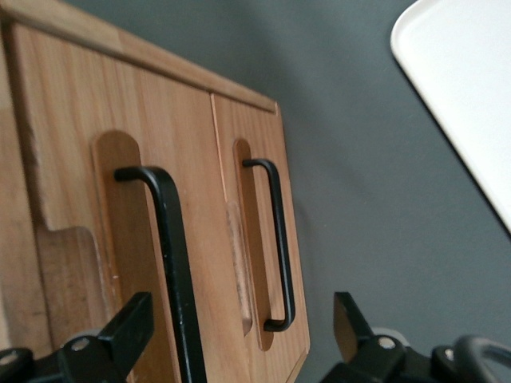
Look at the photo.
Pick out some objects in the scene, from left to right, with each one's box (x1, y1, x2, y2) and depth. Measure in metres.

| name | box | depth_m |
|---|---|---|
| wooden cabinet | [0, 0, 309, 383] | 0.149 |
| white tray | [391, 0, 511, 231] | 0.316 |

